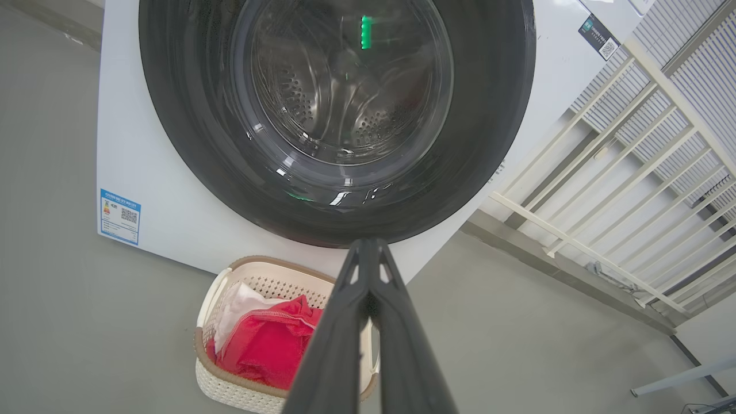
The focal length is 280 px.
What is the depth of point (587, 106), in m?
1.26
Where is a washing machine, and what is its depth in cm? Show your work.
Pixel: (318, 124)
Opposite edges: (97, 140), (538, 140)
Size in pixels = 538 − 97 = 441 px
True size ≈ 66.4 cm
Distance = focal length × true size ÷ size in pixels = 280 × 66.4 ÷ 441 = 42.2 cm
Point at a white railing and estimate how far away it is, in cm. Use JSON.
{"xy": [655, 271], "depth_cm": 180.0}
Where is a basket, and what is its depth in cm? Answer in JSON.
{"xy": [279, 279], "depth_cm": 52.6}
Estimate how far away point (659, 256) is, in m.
1.74
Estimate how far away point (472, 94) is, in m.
0.36
